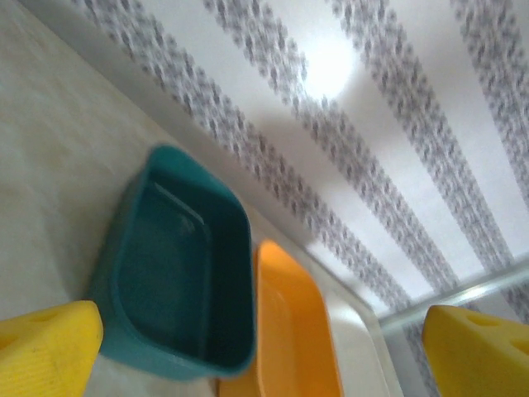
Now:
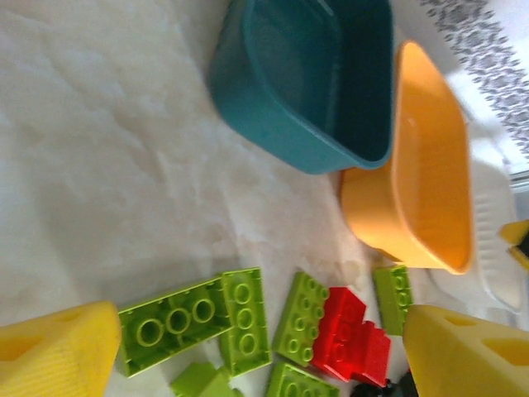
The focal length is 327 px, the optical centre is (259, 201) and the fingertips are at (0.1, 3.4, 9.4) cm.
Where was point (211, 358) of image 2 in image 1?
out of view
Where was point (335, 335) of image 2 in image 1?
out of view
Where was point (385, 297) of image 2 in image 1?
out of view
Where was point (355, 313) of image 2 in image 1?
out of view
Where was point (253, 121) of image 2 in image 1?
[121, 349]
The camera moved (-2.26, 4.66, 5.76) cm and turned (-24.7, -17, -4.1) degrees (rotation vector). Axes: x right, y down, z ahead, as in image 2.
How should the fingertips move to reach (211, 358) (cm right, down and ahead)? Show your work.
Match in image 1: out of view, so can't triangulate
Depth ~ 20.4 cm
Right of the camera = (x - centre x) * depth / focal length = (211 - 259) * 20.4 / 327 = -3.0 cm
Down from the camera = (y - centre y) * depth / focal length = (358 - 201) * 20.4 / 327 = 9.8 cm
Offset = (right, down, depth) - fingertips = (-3.0, 9.8, 20.4) - (0.1, 3.4, 9.4) = (-3.1, 6.4, 11.0) cm
If I closed now, would that point be between the fingertips? no
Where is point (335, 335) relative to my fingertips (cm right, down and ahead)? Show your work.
Match in image 1: out of view, so can't triangulate
Depth ~ 25.0 cm
Right of the camera = (x - centre x) * depth / focal length = (335 - 259) * 25.0 / 327 = 5.8 cm
Down from the camera = (y - centre y) * depth / focal length = (335 - 201) * 25.0 / 327 = 10.2 cm
Offset = (right, down, depth) - fingertips = (5.8, 10.2, 25.0) - (0.1, 3.4, 9.4) = (5.7, 6.8, 15.6) cm
If I closed now, would that point be between the fingertips? no
